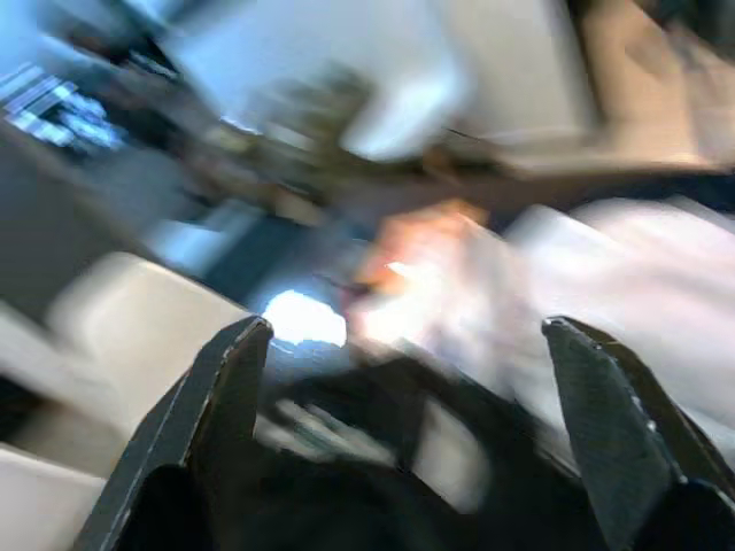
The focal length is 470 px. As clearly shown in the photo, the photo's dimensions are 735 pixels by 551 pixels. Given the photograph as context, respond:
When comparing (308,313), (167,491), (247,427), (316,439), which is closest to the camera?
(167,491)

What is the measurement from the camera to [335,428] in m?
0.264

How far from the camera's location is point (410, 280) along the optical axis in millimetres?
533

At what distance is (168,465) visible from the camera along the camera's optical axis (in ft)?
0.216

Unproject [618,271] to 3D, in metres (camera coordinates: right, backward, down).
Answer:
(0.167, -0.312, 0.001)

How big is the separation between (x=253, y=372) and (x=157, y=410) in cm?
2.4

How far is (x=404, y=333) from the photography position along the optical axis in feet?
1.609

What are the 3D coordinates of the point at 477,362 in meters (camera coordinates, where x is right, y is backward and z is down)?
(0.075, -0.324, 0.064)

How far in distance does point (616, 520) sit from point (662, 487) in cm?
1.6

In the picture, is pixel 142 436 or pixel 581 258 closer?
pixel 142 436

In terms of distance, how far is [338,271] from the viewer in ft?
2.174

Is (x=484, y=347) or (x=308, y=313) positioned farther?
(x=308, y=313)

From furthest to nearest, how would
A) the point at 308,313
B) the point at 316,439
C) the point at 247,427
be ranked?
the point at 308,313 → the point at 316,439 → the point at 247,427

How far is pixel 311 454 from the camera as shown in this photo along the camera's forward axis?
245mm

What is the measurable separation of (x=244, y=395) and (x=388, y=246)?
0.572 metres

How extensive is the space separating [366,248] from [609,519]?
0.611 m

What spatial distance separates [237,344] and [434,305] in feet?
1.243

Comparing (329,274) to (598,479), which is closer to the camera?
(598,479)

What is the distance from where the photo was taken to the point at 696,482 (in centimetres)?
6.3

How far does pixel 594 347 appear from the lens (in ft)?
0.296

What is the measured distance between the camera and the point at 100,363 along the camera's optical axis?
1.029 m

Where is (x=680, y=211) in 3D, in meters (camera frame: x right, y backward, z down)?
(0.231, -0.345, -0.043)
